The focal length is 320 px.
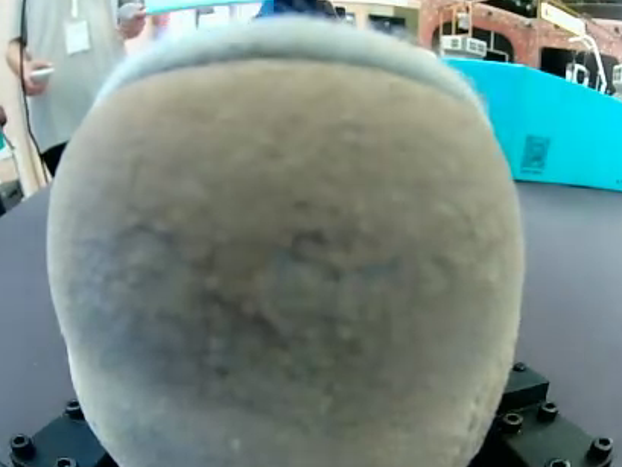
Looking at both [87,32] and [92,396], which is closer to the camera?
[92,396]

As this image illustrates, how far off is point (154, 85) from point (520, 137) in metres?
0.38

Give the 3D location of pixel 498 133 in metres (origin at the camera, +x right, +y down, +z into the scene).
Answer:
(0.235, -0.126, 0.340)

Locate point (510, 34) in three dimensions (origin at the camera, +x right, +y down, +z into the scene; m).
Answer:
(3.564, -3.581, 4.099)

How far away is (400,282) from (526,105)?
14.46 inches

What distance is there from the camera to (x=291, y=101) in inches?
1.55

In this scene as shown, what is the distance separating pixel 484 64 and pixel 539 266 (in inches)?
11.90

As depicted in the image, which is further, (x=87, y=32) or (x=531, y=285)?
(x=87, y=32)

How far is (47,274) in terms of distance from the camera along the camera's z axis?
0.610 feet

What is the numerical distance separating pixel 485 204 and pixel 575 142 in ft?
1.38

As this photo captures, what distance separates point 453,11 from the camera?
420.9cm

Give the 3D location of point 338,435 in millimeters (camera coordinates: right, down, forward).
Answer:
(4, 30, 40)

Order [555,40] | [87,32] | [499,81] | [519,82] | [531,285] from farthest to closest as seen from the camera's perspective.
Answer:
[555,40] > [87,32] > [499,81] > [519,82] > [531,285]

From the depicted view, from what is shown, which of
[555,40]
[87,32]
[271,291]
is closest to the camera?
[271,291]

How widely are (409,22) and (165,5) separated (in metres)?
4.92

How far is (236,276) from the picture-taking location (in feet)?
0.13

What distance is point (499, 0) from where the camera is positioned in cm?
379.7

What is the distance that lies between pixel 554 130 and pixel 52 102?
1.14 metres

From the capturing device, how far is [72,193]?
3.9 cm

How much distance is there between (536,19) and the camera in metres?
3.74

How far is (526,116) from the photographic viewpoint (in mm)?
288

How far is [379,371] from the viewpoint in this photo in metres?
0.04

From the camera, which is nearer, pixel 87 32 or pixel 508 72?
pixel 508 72
